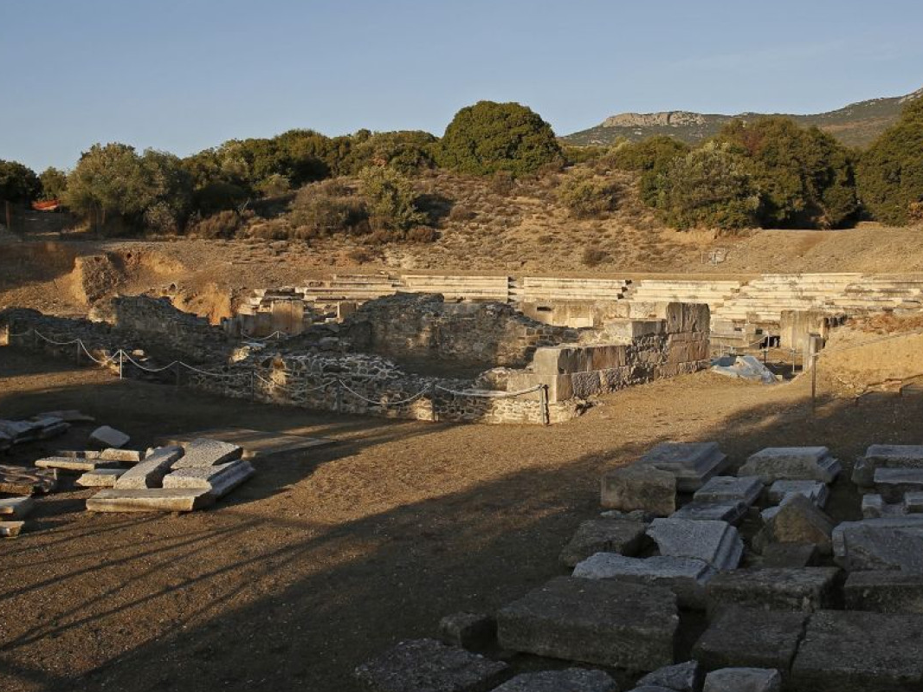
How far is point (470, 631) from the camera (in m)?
5.723
